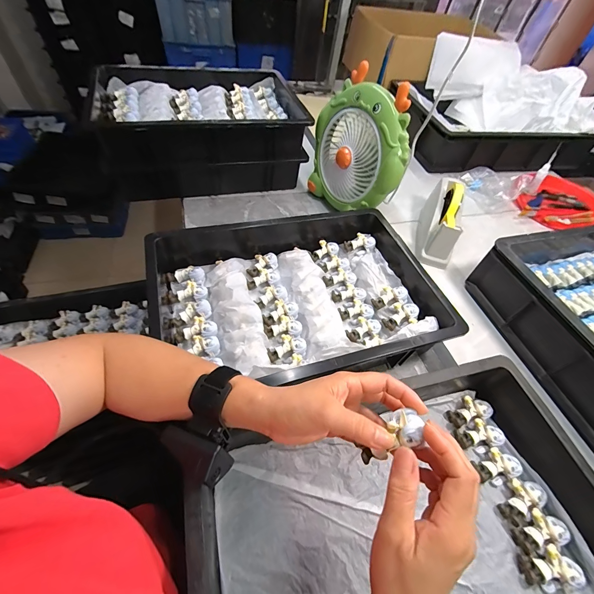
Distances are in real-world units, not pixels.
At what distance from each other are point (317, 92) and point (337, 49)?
15.7 centimetres

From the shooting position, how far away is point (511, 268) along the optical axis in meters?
0.503

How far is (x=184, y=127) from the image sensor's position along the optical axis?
590 mm

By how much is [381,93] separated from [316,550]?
2.226ft

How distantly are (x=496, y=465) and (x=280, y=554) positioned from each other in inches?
11.61

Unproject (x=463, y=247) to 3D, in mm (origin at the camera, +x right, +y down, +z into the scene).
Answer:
(379, -112, 678)

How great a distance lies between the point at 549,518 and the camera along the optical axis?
361 millimetres

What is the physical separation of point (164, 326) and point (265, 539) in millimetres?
316

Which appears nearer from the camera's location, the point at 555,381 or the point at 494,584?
the point at 494,584

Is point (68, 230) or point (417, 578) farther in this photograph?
point (68, 230)

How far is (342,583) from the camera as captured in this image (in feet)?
1.034

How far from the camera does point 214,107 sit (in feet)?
2.482

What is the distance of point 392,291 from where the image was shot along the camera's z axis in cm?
51.8

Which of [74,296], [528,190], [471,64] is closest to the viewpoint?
[74,296]

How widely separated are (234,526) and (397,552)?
0.683 feet

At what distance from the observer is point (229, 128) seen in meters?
0.611

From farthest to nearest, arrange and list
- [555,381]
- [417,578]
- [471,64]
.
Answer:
[471,64], [555,381], [417,578]

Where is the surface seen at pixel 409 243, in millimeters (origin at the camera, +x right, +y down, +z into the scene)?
(262, -124, 693)

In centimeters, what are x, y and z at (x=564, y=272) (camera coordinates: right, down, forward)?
(53.8, -5.0, 59.7)

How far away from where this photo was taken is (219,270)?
0.529 metres

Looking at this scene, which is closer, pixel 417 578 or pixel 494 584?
pixel 417 578

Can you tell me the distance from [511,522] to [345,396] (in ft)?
1.035

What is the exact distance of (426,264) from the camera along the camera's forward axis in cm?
63.8
